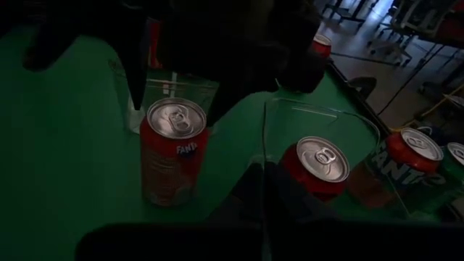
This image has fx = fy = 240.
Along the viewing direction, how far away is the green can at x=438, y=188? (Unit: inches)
12.2 inches

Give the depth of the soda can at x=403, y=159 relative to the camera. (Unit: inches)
11.5 inches

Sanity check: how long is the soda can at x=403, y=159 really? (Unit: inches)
5.0 inches

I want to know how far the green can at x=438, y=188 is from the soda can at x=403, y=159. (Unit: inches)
2.8 inches

